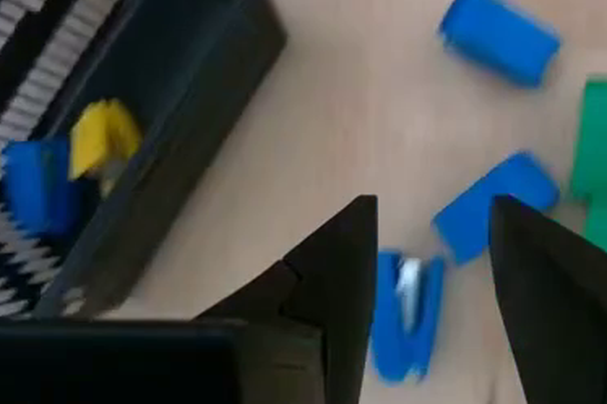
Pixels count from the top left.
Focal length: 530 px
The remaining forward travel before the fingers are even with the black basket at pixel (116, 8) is 146 mm.
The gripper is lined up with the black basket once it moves 132 mm left and 25 mm up.
